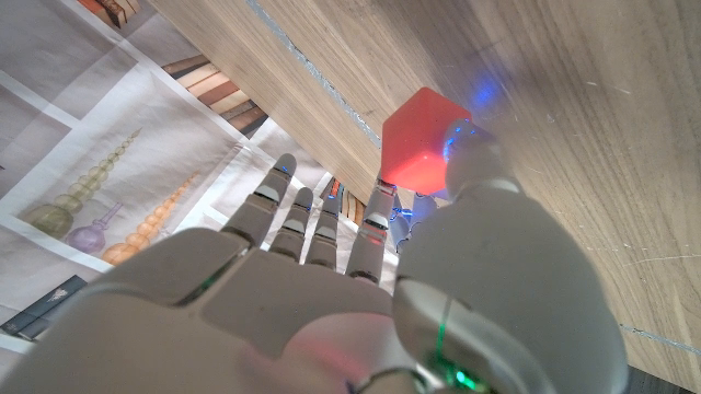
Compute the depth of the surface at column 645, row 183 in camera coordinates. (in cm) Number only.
19.3

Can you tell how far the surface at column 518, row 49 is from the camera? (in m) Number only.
0.169

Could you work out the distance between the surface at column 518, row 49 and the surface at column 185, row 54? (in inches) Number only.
21.7

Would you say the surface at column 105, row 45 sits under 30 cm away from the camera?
no

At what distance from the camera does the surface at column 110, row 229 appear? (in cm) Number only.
42.4

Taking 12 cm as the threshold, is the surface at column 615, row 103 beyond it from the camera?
yes

